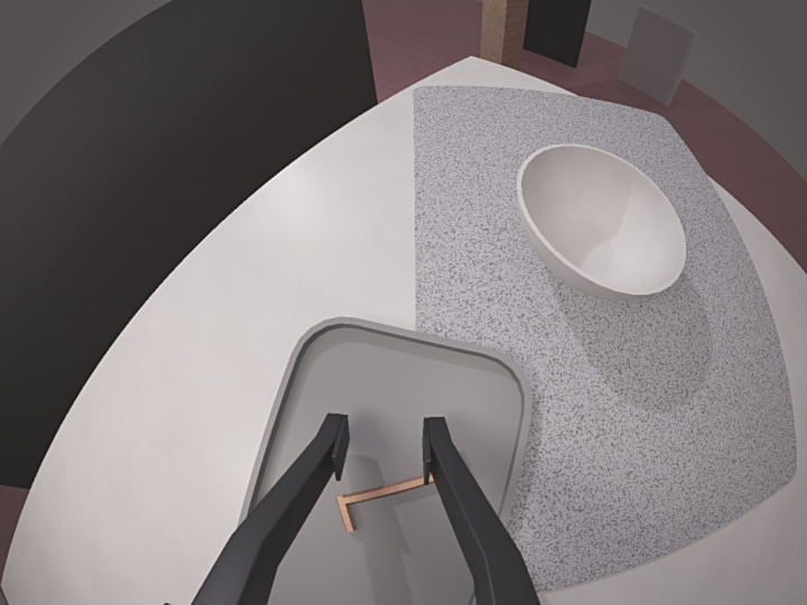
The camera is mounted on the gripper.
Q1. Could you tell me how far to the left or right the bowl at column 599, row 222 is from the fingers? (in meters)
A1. Right: 0.169 meters

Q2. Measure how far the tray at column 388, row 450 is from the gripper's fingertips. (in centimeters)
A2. About 1.7 centimeters

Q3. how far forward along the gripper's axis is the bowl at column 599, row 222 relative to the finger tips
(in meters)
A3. About 0.101 meters

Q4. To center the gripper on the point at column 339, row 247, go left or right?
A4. Left

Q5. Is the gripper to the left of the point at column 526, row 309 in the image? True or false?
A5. True

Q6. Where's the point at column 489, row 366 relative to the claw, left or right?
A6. Right

